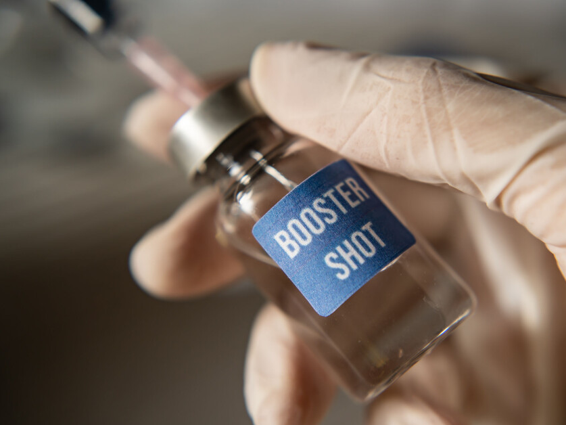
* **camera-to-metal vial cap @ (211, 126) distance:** 8.5 centimeters
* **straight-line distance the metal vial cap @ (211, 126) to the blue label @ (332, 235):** 2.7 centimeters
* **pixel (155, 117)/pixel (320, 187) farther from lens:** pixel (155, 117)
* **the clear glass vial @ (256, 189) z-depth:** 8.5 centimeters
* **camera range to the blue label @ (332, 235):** 7.9 centimeters
